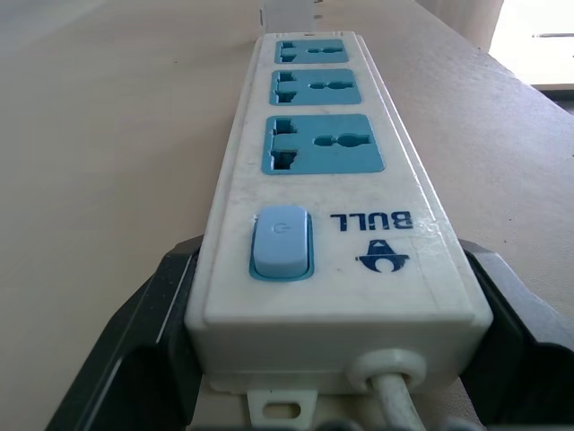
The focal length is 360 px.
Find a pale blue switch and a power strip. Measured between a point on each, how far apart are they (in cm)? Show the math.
Pale blue switch: at (282, 228), depth ~ 7.3 cm
Power strip: at (335, 283), depth ~ 6.7 cm
Gap in the image plane ~ 1.4 cm
Depth gap = 7.3 - 6.7 = 0.6 cm
Straight-line distance = sqrt(gap in the image plane**2 + depth gap**2) = sqrt(1.4**2 + 0.6**2) = 1.5 cm
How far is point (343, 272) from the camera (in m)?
0.068
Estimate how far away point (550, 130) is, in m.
0.175
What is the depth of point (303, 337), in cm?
6.5
